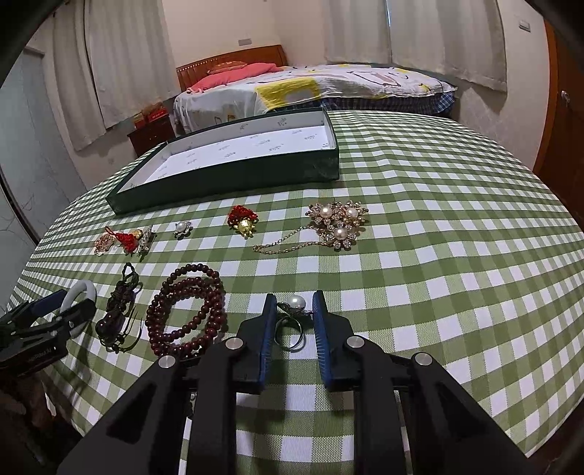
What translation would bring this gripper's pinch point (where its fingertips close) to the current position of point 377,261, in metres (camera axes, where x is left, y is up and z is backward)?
(-0.056, 0.025, -0.017)

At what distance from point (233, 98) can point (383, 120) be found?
0.53m

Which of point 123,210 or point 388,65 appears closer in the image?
point 123,210

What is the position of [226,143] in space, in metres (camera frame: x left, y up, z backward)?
(0.125, 0.184, -0.367)

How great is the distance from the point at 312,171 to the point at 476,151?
0.30 m

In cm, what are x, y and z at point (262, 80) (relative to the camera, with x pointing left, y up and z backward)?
(13.2, 66.3, -72.3)

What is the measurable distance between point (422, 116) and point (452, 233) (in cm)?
50.1

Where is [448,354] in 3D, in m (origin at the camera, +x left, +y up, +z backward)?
(-0.085, -0.061, -0.091)

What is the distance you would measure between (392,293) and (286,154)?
15.4 centimetres

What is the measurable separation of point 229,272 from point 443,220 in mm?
181

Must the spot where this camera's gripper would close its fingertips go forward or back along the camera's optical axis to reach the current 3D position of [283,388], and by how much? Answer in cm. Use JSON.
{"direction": "back", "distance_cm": 3.2}

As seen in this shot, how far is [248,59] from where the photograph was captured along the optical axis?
1.98 metres

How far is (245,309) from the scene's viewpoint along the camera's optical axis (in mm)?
135

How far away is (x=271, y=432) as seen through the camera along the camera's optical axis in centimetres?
8.1

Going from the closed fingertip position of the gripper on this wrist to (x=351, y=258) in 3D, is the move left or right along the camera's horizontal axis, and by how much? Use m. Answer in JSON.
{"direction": "right", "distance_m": 0.038}

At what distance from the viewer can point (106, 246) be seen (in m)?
0.21

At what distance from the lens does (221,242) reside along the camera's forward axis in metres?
0.18

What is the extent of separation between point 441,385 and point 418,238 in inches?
5.00

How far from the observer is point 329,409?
0.09 meters

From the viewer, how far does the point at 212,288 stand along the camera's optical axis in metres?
0.14

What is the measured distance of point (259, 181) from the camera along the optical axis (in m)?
0.23

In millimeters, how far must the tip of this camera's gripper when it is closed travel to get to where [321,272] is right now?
30

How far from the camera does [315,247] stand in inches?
6.43

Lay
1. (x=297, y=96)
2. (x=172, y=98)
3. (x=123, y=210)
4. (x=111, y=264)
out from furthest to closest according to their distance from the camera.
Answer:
(x=172, y=98) → (x=297, y=96) → (x=123, y=210) → (x=111, y=264)

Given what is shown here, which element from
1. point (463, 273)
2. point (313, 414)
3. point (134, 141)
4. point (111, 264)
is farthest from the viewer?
point (134, 141)

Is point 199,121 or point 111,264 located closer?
point 111,264

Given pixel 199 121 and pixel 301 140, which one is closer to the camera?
pixel 301 140
